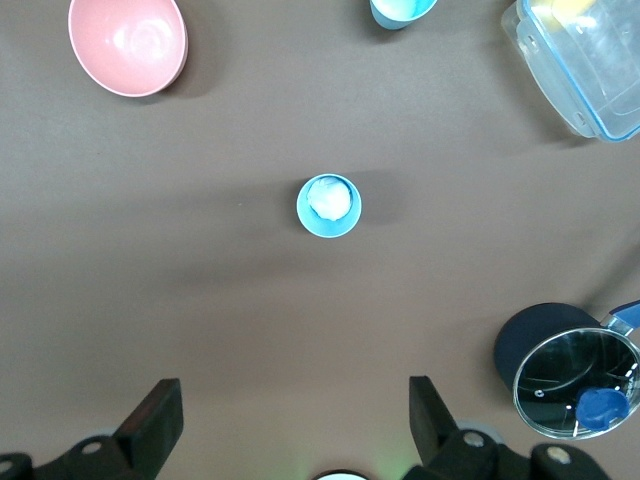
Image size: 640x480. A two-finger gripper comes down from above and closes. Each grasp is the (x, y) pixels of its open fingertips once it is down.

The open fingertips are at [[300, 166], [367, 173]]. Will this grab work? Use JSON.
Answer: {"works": false, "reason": "slips"}

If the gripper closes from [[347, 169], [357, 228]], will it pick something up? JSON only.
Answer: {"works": true}

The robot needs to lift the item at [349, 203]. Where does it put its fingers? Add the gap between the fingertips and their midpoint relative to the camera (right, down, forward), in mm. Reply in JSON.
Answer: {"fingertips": [[295, 216], [361, 217]], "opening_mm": 90, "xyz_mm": [8, -34, 531]}

